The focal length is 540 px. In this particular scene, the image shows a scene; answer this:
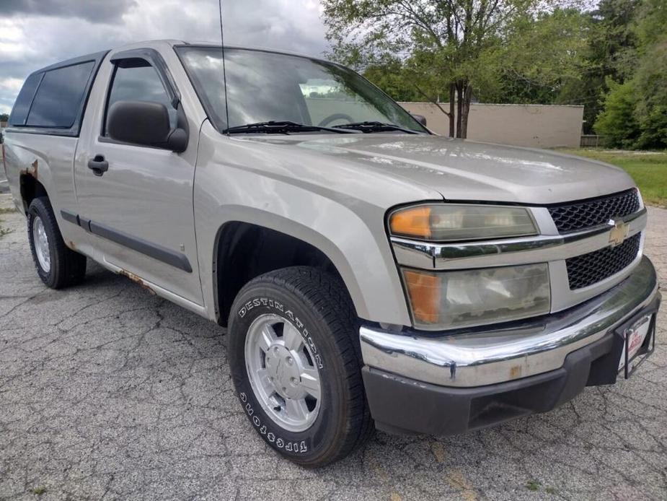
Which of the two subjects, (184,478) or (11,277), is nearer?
(184,478)

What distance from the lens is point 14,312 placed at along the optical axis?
405cm

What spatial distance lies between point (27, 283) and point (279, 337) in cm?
350

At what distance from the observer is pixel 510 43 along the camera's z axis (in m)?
12.7

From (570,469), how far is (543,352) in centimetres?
75

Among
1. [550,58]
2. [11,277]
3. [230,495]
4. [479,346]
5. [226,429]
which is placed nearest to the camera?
[479,346]

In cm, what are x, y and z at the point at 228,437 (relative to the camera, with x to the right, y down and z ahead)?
(-48, 85, 246)

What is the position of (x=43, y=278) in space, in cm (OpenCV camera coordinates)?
(-249, 24, 465)

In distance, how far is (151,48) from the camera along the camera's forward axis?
3035 millimetres

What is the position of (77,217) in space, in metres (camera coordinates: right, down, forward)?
(-1.72, -0.22, 3.64)

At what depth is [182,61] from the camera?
9.25 ft

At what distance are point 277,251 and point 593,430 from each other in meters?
1.67

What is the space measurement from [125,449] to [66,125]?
8.07 feet

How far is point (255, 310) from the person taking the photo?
224 centimetres

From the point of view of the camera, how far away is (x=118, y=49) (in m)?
3.50

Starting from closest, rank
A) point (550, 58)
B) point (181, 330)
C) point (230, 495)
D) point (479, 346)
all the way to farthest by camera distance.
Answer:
point (479, 346)
point (230, 495)
point (181, 330)
point (550, 58)

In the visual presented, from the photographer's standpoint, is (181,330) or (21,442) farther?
(181,330)

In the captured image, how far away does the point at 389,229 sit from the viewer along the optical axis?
1749mm

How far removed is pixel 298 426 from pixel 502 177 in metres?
1.27

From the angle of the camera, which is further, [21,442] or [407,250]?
[21,442]

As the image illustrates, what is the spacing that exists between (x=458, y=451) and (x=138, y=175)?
2093 millimetres

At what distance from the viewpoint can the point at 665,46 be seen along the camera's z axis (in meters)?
15.1

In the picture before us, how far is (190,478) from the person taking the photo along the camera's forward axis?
2162mm
